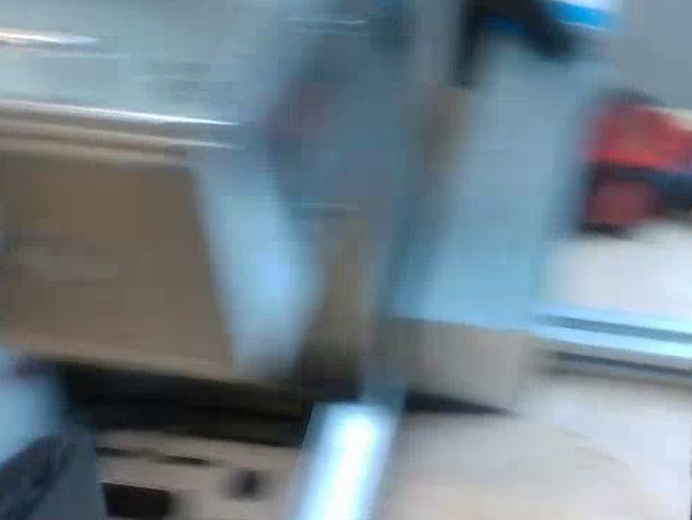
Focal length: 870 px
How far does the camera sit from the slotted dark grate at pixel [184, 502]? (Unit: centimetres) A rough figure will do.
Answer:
Somewhere near 43 centimetres.
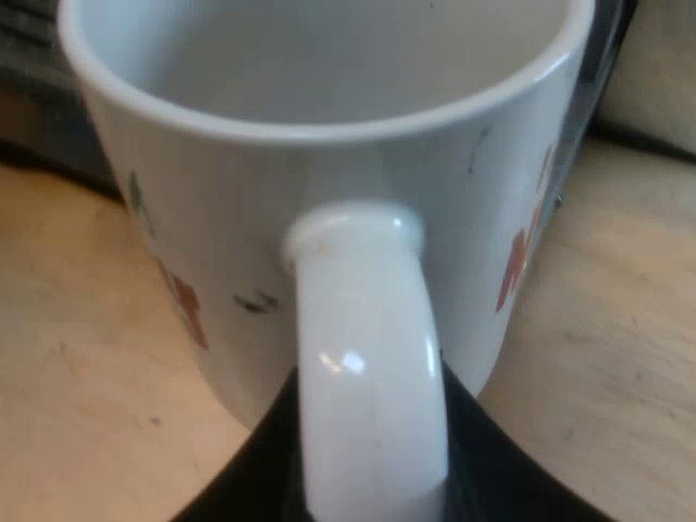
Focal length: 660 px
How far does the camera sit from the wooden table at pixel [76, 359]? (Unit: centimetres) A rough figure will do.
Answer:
Somewhere near 28 centimetres.
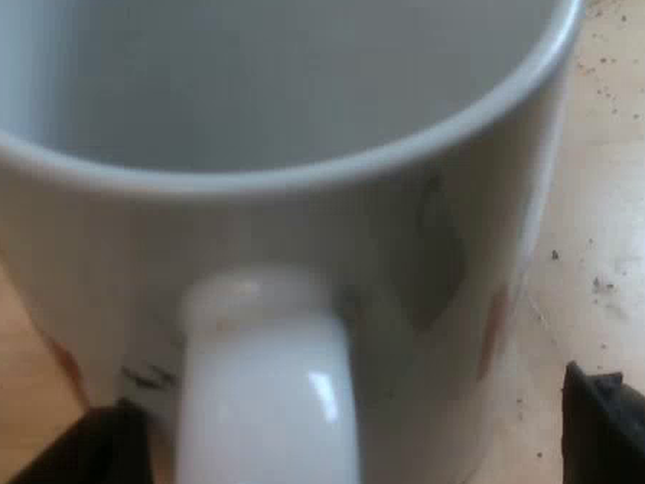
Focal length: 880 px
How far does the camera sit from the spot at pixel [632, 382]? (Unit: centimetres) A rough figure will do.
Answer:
Somewhere near 18 centimetres.
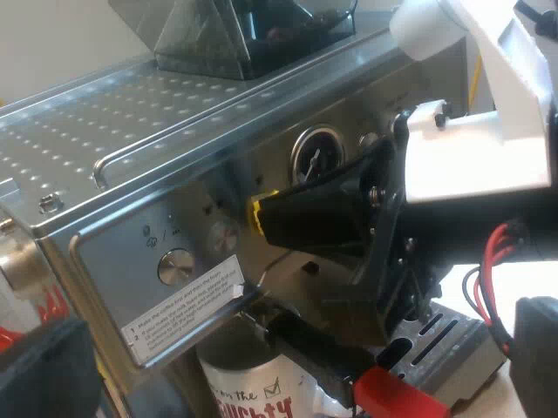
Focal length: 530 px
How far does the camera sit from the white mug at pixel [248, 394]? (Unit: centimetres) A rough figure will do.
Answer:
Somewhere near 37 centimetres.
